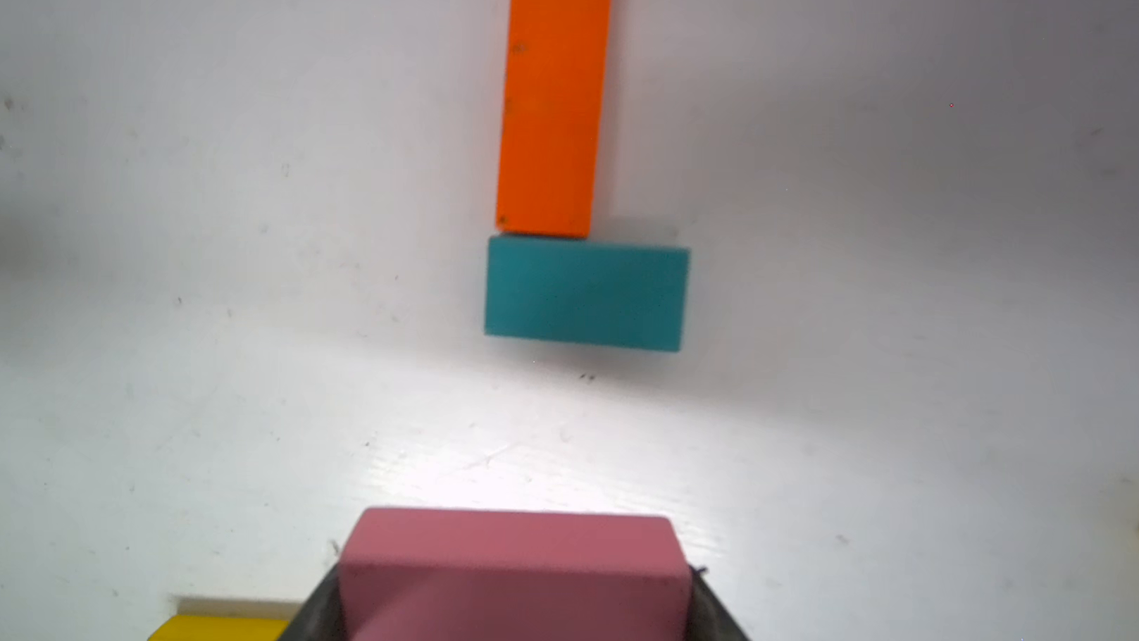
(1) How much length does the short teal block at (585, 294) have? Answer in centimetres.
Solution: 6 centimetres
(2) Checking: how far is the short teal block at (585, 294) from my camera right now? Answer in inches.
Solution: 5 inches
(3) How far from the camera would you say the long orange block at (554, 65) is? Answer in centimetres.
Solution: 13 centimetres
